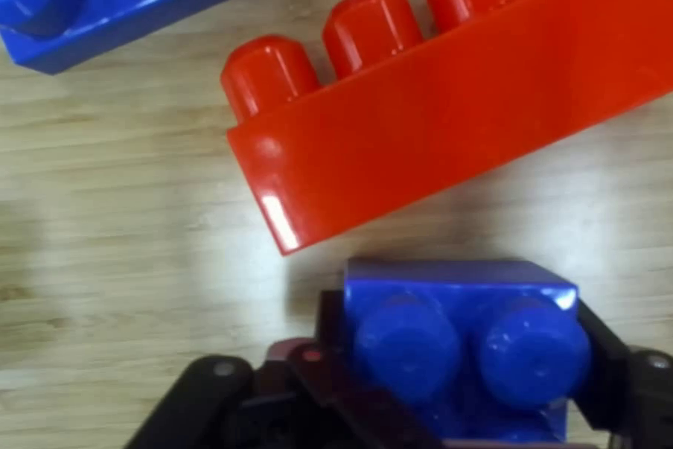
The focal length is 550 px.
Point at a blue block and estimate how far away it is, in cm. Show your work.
Position in the image: (470, 337)
Edge pixels: (350, 350), (589, 351)
Span in pixels = √((589 − 350)² + (351 − 350)²) = 239 px
Real span ≈ 5.6 cm
Distance from the camera = focal length × real span / span in pixels = 550 × 5.6 / 239 = 12.9 cm
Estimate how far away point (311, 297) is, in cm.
18.8
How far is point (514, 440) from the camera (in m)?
0.132
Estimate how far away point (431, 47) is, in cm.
14.0
